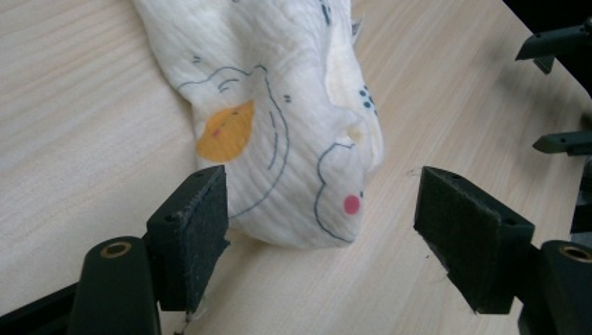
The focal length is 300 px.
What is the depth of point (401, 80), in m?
0.227
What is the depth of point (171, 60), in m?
0.152
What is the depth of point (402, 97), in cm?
22.2
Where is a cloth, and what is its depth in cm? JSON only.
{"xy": [279, 140], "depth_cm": 12.2}
